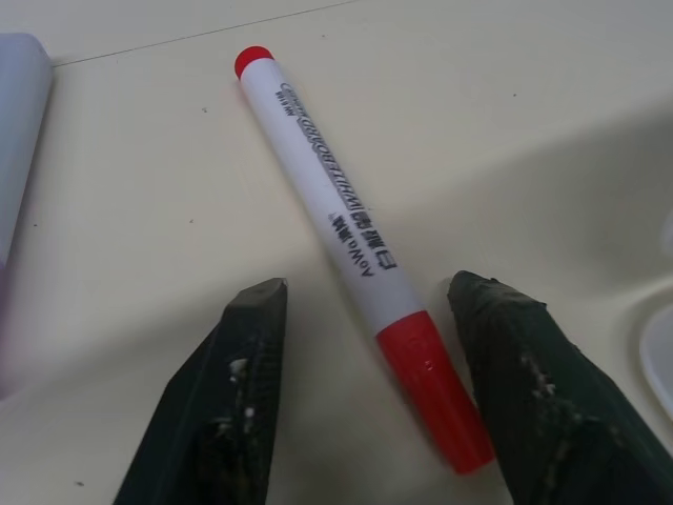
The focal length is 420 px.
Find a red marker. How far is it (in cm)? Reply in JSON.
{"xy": [337, 210], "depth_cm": 10.6}
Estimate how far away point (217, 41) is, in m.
0.162
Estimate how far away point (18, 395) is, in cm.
9.3
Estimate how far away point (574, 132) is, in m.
0.139
